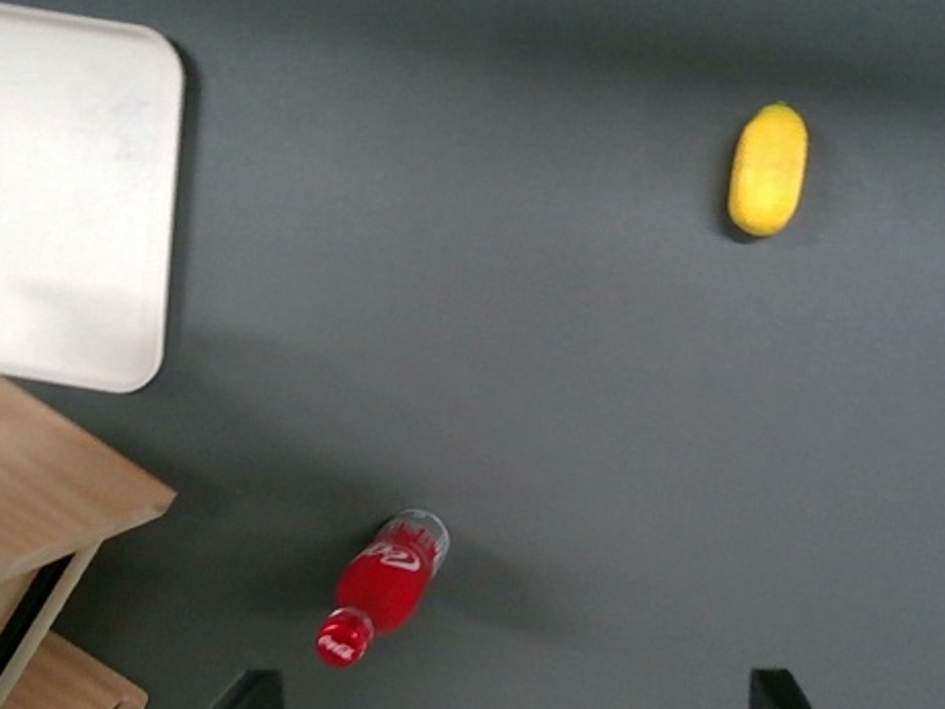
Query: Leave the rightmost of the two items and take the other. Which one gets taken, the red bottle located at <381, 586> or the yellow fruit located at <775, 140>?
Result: The red bottle
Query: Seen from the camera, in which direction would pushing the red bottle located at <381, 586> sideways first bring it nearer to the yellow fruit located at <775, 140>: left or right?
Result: Right
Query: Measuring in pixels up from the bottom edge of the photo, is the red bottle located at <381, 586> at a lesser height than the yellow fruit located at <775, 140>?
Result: Yes
